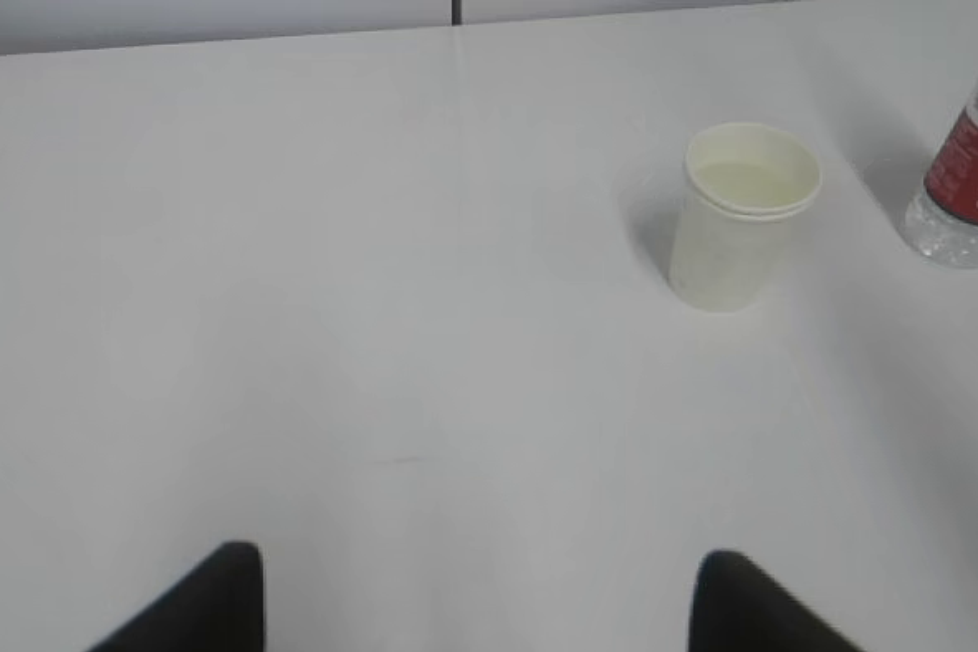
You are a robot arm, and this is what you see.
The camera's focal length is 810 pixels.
Is 60 centimetres more than the distance from the fingertips to the bottle at <954, 214>? (Y/N) Y
what's the in-plane offset to the cup at <755, 177> from the tool tip's line
Give it in cm. Tell me briefly. Needs 13.5 centimetres to the right and 2.2 centimetres up to point at the cup at <755, 177>.
Along the approach direction, how far must the gripper still advance to reach the cup at <755, 177>? Give it in cm. Tell me briefly. Approximately 31.4 centimetres.
